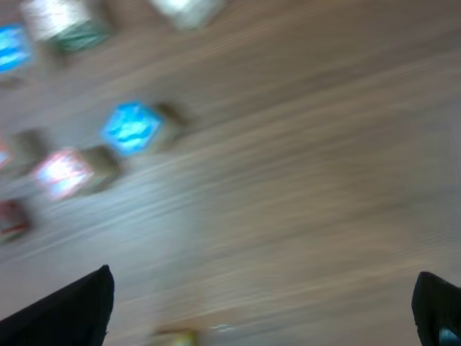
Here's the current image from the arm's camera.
if the hand moves 39 centimetres straight ahead, does it still fall short of the blue cube @ (2,49)
Reply YES or NO. -> NO
Is the blue cube @ (2,49) positioned to the left or right of the gripper in this frame? -> left
My camera shows the blue cube @ (2,49); should I move up or down in this frame to point straight at it? -> up
